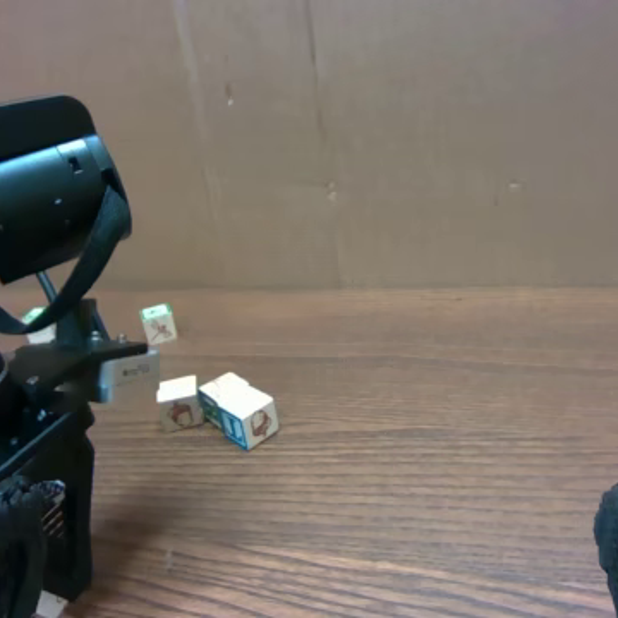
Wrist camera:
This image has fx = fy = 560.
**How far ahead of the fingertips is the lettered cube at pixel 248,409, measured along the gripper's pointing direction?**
Looks like 26.1 centimeters.

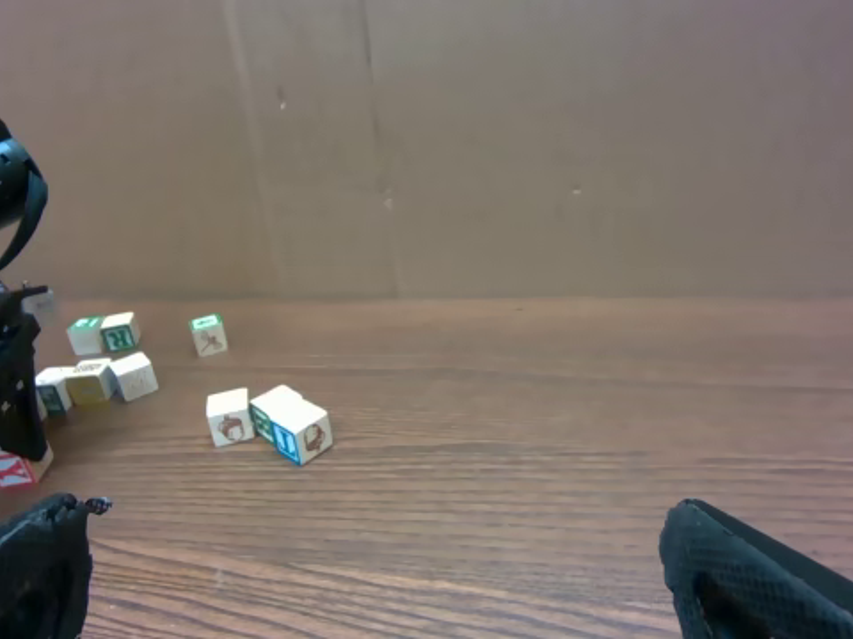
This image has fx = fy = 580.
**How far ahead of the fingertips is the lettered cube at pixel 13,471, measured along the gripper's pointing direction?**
Looks like 25.5 centimeters.

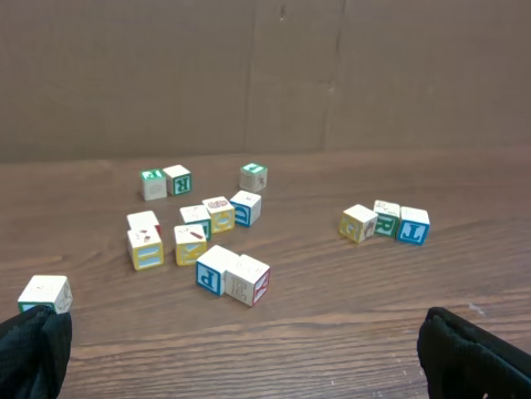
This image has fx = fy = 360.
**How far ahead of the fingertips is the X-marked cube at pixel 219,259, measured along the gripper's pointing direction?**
Looks like 20.7 centimeters.

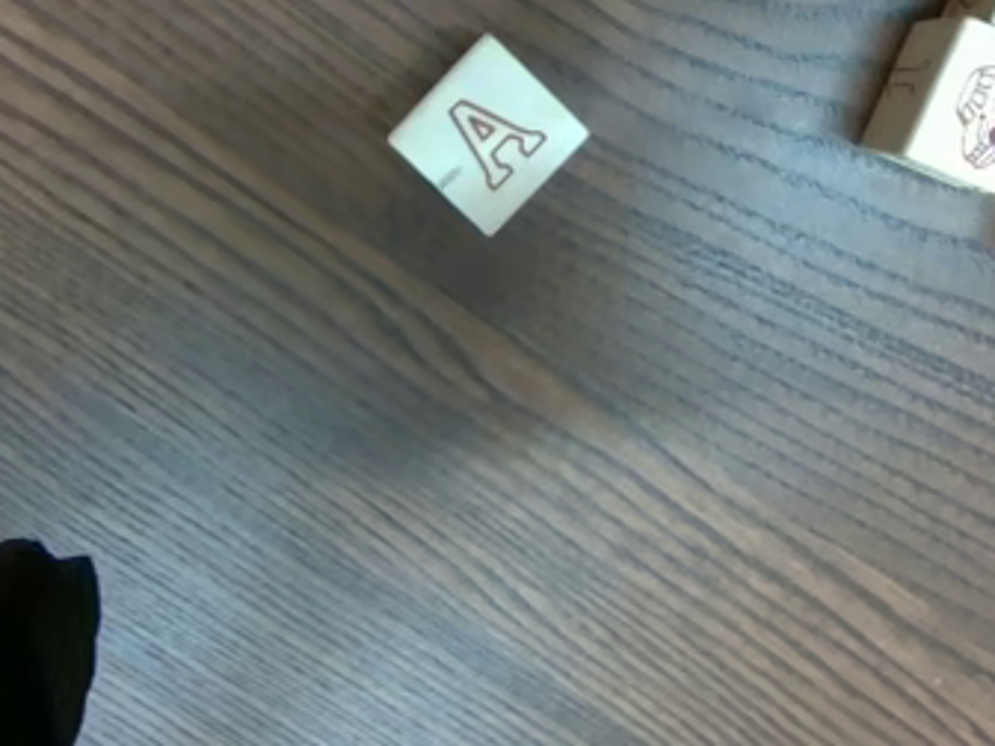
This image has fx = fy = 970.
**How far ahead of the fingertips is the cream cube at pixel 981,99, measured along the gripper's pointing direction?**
Looks like 11.7 centimeters.

